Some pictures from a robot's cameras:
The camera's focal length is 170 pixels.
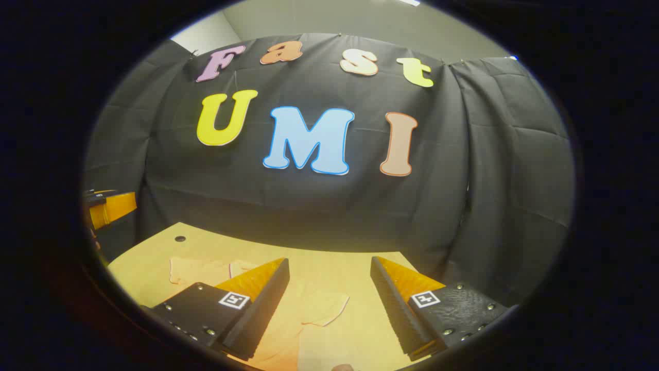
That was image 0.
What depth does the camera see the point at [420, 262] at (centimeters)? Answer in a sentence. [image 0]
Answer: That's 65.5 centimetres.
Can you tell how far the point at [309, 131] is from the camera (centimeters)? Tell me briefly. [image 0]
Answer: Approximately 62.4 centimetres.
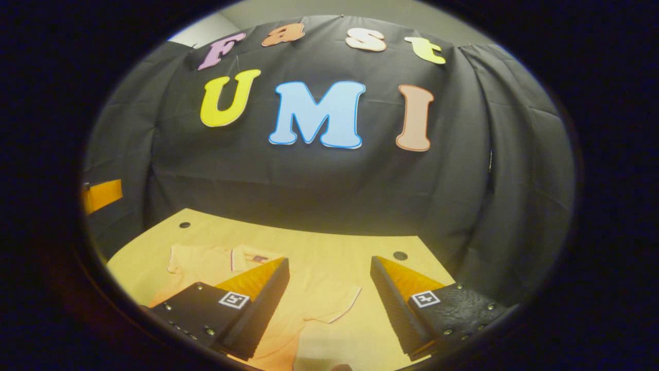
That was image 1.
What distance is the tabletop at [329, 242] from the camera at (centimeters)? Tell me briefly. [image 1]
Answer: Around 55.3 centimetres.
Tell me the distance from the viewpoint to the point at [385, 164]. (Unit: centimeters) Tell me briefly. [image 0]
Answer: Depth: 64.4 centimetres.
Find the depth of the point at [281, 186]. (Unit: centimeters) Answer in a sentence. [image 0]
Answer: I'd estimate 64.9 centimetres.
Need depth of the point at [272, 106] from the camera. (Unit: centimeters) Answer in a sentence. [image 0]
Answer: It's 60.1 centimetres away.
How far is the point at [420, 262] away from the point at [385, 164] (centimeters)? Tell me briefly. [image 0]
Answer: Looks like 57.7 centimetres.
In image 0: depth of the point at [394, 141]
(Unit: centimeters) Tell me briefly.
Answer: About 62.7 centimetres from the camera.
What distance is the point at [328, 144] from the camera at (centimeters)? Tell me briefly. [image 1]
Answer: Looks like 57.4 centimetres.
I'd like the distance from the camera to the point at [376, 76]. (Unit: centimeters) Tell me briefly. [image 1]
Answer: Approximately 48.3 centimetres.
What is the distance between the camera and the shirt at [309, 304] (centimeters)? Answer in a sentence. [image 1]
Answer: I'd say 27.7 centimetres.
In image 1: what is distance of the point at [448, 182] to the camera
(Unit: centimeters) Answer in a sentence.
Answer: The depth is 55.4 centimetres.
